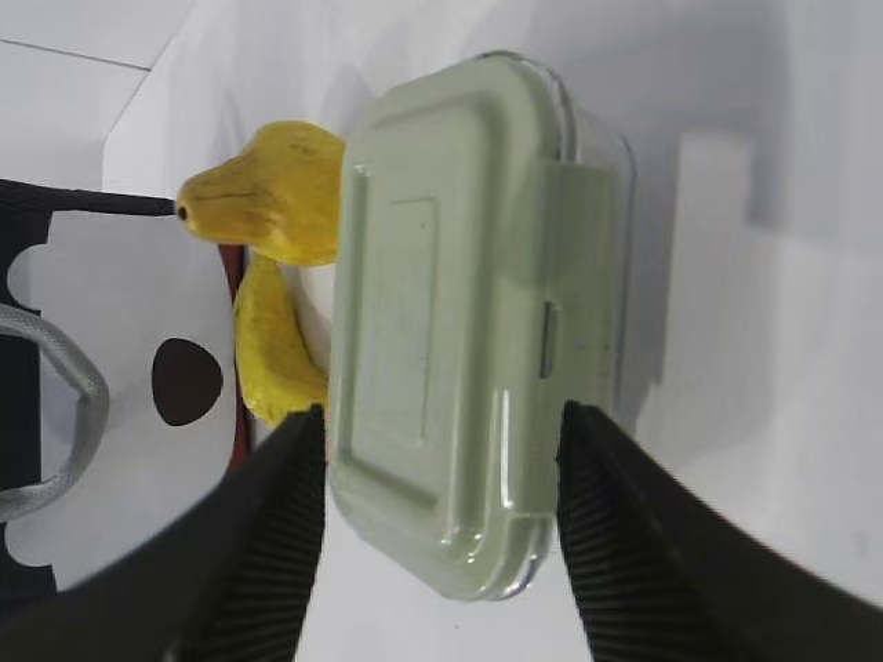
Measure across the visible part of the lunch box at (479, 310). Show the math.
True span ~ 14.0 cm
Opposite edges: (459, 599), (498, 51)
Span in the image = sqrt((498 - 459)**2 + (599 - 51)**2) = 549 px
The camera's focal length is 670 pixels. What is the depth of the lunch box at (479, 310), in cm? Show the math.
Distance = focal length * true span / span in the image = 670 * 14.0 / 549 = 17.1 cm
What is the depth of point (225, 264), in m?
0.45
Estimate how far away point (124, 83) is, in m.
0.76
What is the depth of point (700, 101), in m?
0.18
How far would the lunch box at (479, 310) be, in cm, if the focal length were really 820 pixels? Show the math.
Distance = focal length * true span / span in the image = 820 * 14.0 / 549 = 20.9 cm
